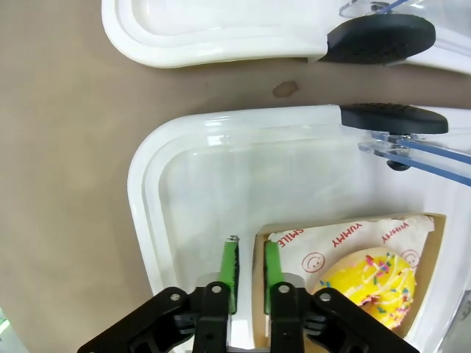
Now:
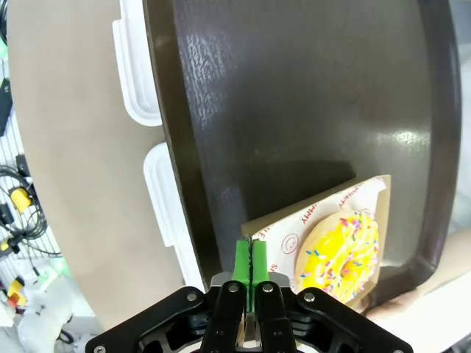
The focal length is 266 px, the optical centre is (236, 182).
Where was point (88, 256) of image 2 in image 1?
[39, 325]
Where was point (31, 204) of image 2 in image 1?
out of view
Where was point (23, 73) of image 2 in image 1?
out of view
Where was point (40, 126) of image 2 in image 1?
out of view
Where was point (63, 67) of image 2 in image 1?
out of view
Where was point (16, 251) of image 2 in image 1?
out of view
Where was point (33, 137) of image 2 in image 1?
out of view
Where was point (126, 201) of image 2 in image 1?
[94, 250]
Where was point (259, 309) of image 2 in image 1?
on the gripper
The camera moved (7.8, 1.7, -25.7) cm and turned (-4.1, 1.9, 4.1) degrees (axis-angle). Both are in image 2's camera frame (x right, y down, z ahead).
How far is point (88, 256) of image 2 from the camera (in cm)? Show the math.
In image 1: (39, 325)
Lens distortion: too large to triangulate
Depth ≈ 48.2 cm
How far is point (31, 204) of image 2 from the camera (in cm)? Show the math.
In image 1: out of view, so can't triangulate
Depth ≈ 55.6 cm
